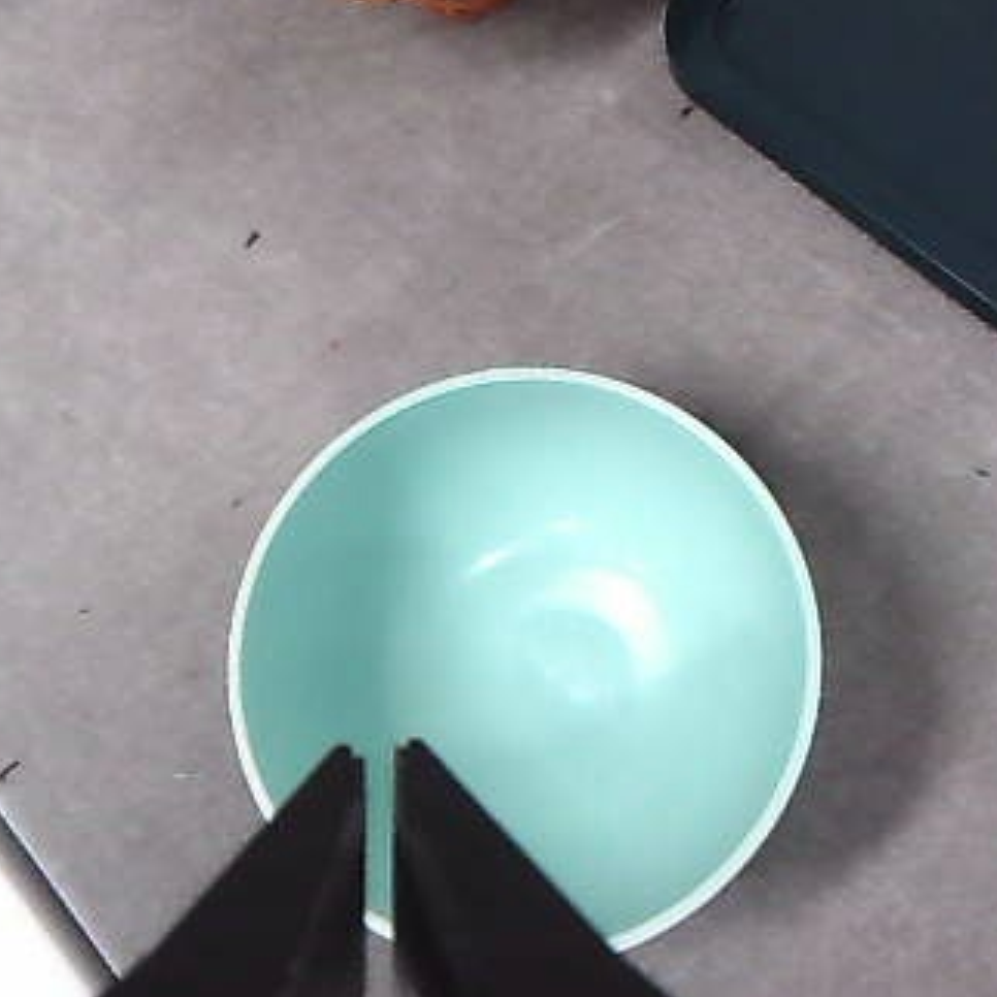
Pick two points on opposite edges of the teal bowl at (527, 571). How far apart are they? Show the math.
Physical span ~ 12.6 cm
Edges: (230, 639), (818, 670)
Span in the image = sqrt((818 - 230)**2 + (670 - 639)**2) = 589 px
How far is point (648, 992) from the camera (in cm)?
8.1
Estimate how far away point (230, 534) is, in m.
0.366
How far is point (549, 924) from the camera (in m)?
0.089
